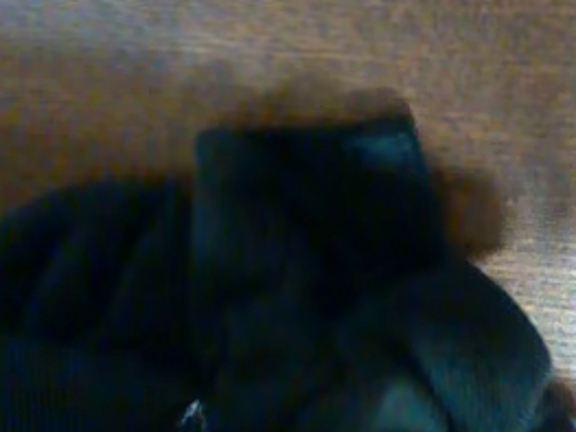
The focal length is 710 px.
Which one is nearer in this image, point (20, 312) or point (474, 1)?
point (474, 1)

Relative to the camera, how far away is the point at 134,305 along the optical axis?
5.64 inches

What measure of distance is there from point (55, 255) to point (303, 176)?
5.6cm

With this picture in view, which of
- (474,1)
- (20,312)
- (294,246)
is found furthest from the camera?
(20,312)

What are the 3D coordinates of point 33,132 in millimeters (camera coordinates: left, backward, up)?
(46, -143, 16)

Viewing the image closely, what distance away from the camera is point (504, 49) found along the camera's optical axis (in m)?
0.10

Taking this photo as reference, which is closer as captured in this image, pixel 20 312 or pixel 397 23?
pixel 397 23

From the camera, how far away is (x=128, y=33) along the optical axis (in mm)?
127

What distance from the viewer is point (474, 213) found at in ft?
0.38

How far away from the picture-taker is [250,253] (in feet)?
0.41

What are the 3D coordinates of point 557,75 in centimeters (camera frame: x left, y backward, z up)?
(-4.0, -10.1, 2.1)

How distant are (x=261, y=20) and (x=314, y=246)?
38mm

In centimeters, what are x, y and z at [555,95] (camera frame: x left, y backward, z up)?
(-4.0, -10.2, 1.8)

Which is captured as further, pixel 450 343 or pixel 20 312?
pixel 20 312

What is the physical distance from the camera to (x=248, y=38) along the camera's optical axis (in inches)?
4.66

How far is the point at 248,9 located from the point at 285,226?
36 millimetres

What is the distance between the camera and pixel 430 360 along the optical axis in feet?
0.36

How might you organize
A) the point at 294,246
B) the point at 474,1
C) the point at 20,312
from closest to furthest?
the point at 474,1, the point at 294,246, the point at 20,312

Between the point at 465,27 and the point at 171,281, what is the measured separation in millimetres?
72

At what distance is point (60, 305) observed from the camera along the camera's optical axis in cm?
14.8

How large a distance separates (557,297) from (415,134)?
0.04 m

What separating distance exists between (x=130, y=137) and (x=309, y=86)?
3.7 centimetres

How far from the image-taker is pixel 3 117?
14.4cm
